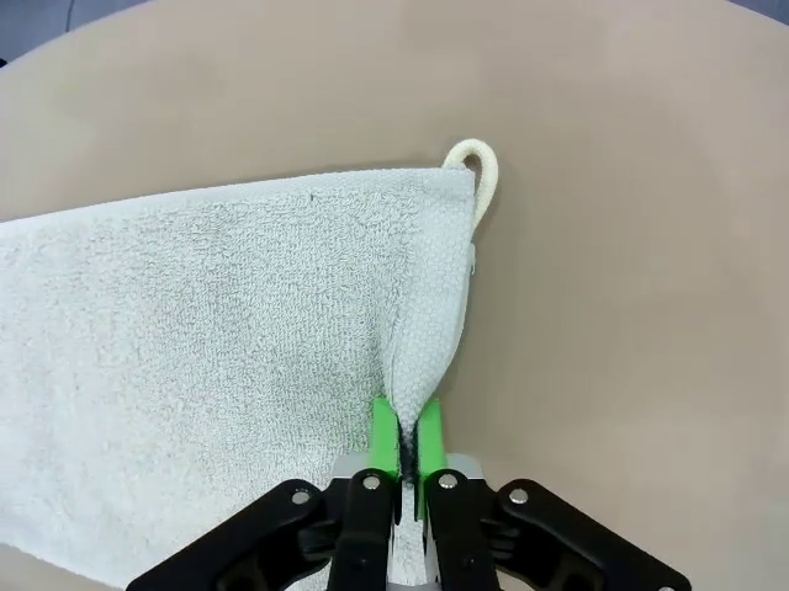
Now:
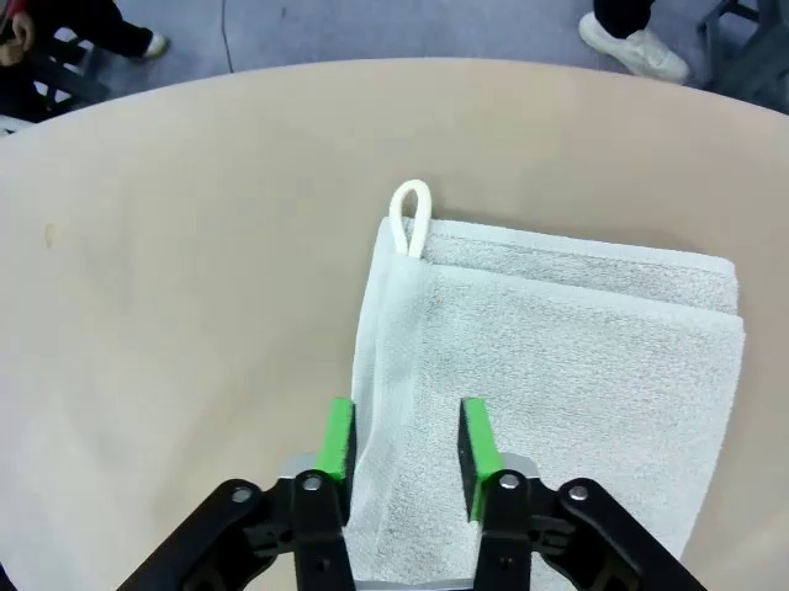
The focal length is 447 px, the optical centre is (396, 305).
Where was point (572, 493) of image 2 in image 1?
on the gripper
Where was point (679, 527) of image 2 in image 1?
hidden
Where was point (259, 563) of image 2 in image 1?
on the gripper
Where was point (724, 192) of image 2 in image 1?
[264, 69]
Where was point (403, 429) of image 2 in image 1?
[25, 396]
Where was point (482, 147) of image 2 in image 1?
[43, 118]
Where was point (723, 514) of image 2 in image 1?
hidden
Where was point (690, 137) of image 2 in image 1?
[224, 25]
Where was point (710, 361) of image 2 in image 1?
[264, 281]
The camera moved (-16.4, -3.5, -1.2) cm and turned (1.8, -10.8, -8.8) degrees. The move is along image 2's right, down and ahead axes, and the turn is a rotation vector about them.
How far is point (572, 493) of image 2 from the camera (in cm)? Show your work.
Match in image 1: it moves with the camera, so can't triangulate
Depth ≈ 9.4 cm
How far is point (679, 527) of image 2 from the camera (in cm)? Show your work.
Match in image 1: hidden, so can't triangulate
Depth ≈ 17.9 cm
